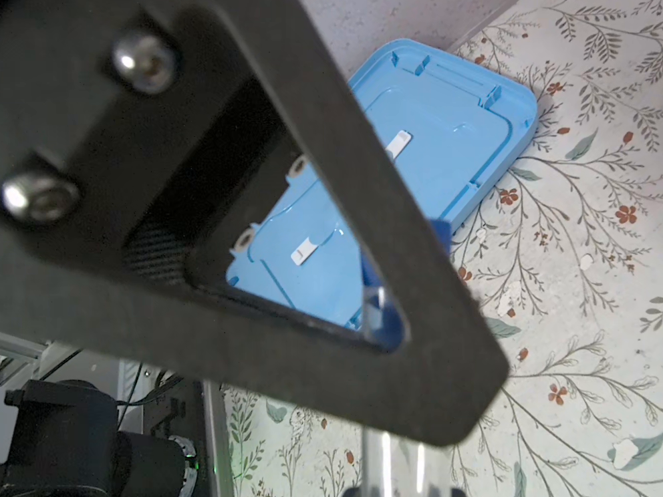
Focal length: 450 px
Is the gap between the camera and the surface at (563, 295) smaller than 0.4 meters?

Yep

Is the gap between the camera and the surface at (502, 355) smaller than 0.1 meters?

Yep

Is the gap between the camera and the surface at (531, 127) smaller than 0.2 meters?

Nope

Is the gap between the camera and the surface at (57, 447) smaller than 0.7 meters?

Yep

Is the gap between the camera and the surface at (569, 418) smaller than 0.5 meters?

Yep

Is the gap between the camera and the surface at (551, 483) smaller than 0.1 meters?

Nope

